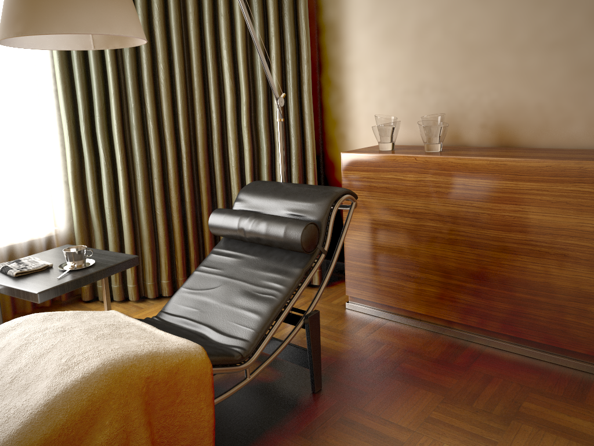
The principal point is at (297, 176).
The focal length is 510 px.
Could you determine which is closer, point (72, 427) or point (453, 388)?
point (72, 427)

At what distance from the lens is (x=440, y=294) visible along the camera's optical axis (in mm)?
2524

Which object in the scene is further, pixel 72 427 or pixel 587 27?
pixel 587 27

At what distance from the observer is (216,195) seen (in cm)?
330

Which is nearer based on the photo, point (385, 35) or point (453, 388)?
point (453, 388)

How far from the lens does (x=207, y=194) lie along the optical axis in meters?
3.21

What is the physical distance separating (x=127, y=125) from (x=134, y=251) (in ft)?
2.50

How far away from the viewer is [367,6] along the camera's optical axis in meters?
3.04

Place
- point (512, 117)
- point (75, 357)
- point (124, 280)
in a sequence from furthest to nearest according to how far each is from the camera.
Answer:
point (124, 280)
point (512, 117)
point (75, 357)

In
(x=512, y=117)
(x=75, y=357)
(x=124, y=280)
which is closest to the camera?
(x=75, y=357)

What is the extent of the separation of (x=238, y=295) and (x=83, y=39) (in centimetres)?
114

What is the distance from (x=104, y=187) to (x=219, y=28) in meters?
1.18

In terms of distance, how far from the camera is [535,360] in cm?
227

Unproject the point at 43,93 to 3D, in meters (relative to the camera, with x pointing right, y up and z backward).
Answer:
(-1.48, 0.49, -2.99)

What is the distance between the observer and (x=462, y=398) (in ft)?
6.63

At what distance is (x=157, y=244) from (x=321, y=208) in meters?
1.45

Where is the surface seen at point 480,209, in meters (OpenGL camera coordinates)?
(0.83, -0.15, -2.34)

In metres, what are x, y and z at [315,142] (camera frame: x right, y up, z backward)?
(0.12, 0.23, -3.40)

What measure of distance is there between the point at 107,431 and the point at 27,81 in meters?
2.26

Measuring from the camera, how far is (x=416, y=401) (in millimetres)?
2014

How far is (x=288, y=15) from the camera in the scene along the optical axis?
3052 mm

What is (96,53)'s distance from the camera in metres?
2.95

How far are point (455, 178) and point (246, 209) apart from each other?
0.98 meters
